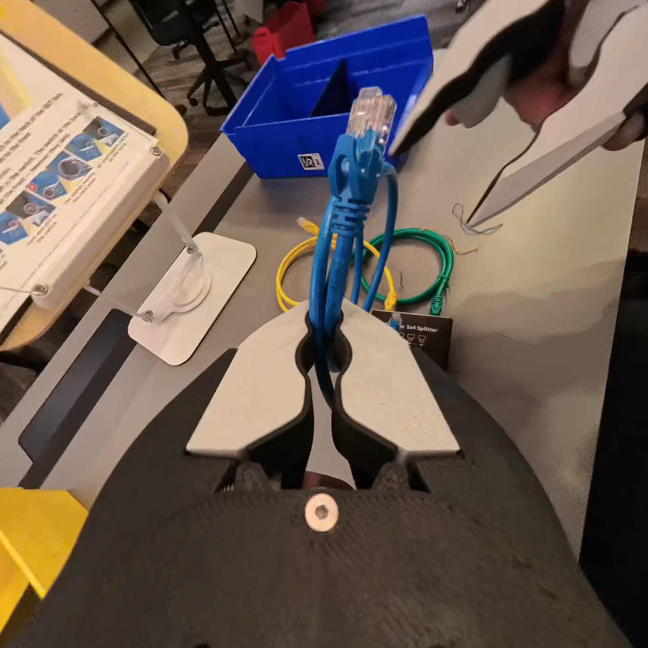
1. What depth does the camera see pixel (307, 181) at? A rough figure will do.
48 centimetres
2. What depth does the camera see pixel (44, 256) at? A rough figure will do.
27 centimetres
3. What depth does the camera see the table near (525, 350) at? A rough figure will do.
27 centimetres
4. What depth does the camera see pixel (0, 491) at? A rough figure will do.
31 centimetres
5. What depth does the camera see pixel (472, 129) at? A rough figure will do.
41 centimetres
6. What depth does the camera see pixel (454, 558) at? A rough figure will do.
4 centimetres
